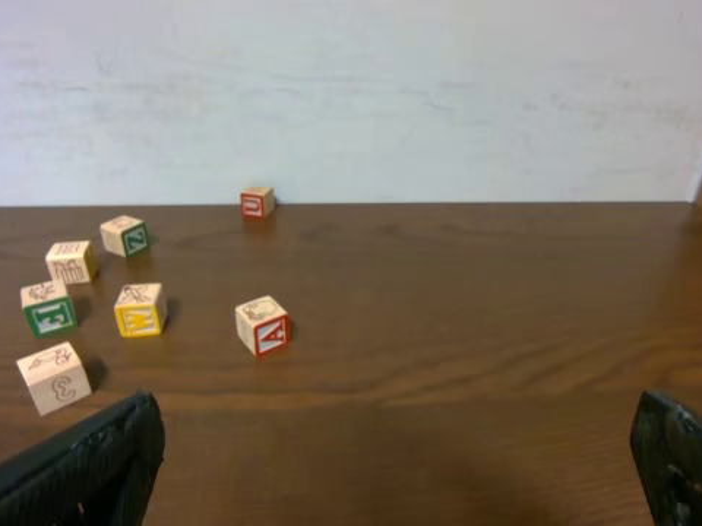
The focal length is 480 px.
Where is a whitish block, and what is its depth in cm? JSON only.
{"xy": [50, 367], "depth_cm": 29.7}
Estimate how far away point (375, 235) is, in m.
0.54
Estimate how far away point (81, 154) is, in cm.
54.4
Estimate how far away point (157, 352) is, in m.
0.36
